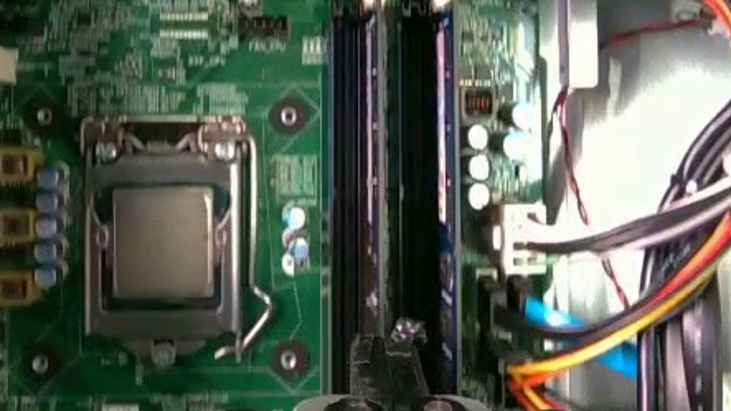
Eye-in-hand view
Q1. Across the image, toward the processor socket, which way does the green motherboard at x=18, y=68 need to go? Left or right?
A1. right

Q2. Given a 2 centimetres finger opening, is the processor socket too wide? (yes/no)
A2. yes

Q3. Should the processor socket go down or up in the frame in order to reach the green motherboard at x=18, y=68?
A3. up

